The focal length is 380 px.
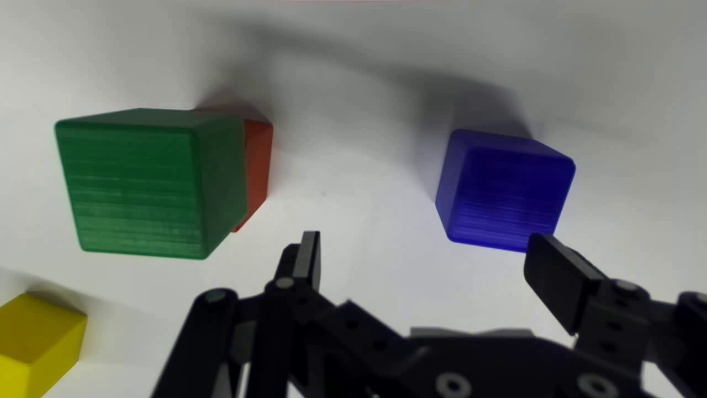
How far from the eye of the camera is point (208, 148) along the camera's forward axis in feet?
0.447

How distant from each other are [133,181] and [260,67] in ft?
0.360

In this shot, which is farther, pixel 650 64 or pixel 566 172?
pixel 650 64

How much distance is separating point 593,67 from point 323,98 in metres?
0.146

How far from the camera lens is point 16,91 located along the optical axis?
22.9cm

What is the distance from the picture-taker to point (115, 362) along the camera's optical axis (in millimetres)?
296

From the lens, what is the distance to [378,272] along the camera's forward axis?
0.827 ft

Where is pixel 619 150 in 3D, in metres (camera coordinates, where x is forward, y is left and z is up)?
(0.214, -0.154, 0.027)

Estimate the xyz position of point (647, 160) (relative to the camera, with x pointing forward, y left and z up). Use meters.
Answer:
(0.215, -0.171, 0.022)

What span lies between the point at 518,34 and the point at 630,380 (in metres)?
0.179

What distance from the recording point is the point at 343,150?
0.226 metres

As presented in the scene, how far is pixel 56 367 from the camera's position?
26.6 centimetres

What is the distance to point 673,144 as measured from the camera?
8.31 inches

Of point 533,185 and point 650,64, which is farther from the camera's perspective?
point 650,64

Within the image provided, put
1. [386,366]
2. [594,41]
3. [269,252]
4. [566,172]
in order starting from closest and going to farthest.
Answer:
[386,366]
[566,172]
[594,41]
[269,252]

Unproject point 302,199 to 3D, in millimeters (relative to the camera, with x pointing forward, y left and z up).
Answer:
(239, 29, -1)

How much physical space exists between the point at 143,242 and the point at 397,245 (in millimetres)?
151

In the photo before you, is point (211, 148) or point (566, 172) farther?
point (566, 172)

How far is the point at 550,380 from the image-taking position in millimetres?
74

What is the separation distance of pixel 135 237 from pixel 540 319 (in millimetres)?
248

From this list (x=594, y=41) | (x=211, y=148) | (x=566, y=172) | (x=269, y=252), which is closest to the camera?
(x=211, y=148)

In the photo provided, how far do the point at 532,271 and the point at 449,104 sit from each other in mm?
101

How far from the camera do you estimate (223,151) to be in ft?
0.489
